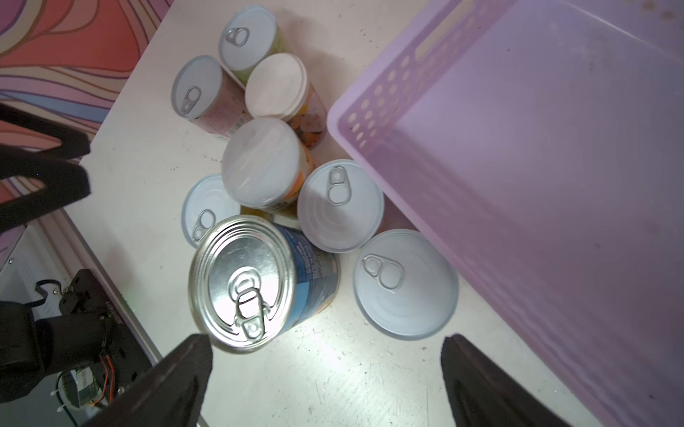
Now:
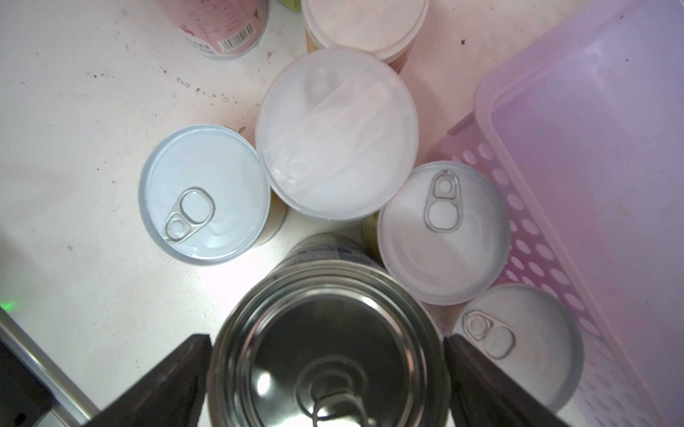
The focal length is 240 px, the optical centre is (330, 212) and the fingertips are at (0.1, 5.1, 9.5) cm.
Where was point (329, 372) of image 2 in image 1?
[243, 276]
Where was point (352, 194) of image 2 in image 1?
[266, 188]
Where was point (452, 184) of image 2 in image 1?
[342, 173]
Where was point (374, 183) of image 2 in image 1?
[277, 180]
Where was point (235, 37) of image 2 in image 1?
[234, 127]
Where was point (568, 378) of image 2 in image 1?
[451, 294]
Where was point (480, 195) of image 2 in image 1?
[361, 177]
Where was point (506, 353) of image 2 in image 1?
[398, 284]
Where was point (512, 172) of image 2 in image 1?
[357, 158]
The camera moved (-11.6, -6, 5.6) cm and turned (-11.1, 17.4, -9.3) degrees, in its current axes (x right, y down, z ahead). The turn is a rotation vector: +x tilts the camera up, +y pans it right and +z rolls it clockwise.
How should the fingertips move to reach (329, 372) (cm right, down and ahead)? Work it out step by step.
Same point in image 1: (243, 276)
Lens distortion: small
Corrected for the turn = (243, 276) rotated by (11.1, -17.4, 9.3) degrees = (144, 212)
Parallax in x = 144 - 329 = -185 px
Pixels from centre = 144 - 330 = -186 px
Depth = (focal length × move right - pixels from centre × move ahead) / parallax = (240 × (-11.6) - (-186) × 5.6) / (-185) = (-2784 - (-1041.6)) / (-185) = -1742.4 / (-185) = 9.4 cm
Right of the camera ≈ 0.0 cm
Down from the camera ≈ 5.9 cm
From the fingertips = (right, down, depth) - fingertips = (0.0, 5.9, 9.4) - (0.1, 5.1, 9.5) = (-0.1, 0.8, -0.1) cm
Between the fingers? yes
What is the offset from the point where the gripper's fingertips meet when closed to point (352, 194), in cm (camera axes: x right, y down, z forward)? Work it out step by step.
Same point in image 1: (266, 188)
Lens distortion: small
Corrected for the turn = (266, 188) rotated by (11.1, -17.4, 9.3) degrees = (183, 113)
Parallax in x = 183 - 352 = -169 px
Pixels from centre = 183 - 330 = -147 px
Depth = (focal length × move right - pixels from centre × move ahead) / parallax = (240 × (-11.6) - (-147) × 5.6) / (-169) = (-2784 - (-823.2)) / (-169) = -1960.8 / (-169) = 11.6 cm
Right of the camera = (x - centre x) × depth / focal length = (352 - 330) × 11.6 / 240 = 1.1 cm
Down from the camera = (y - centre y) × depth / focal length = (194 - 212) × 11.6 / 240 = -0.9 cm
From the fingertips = (right, down, depth) - fingertips = (1.1, -0.9, 11.6) - (0.1, 5.1, 9.5) = (1.0, -6.0, 2.1) cm
Between the fingers? no
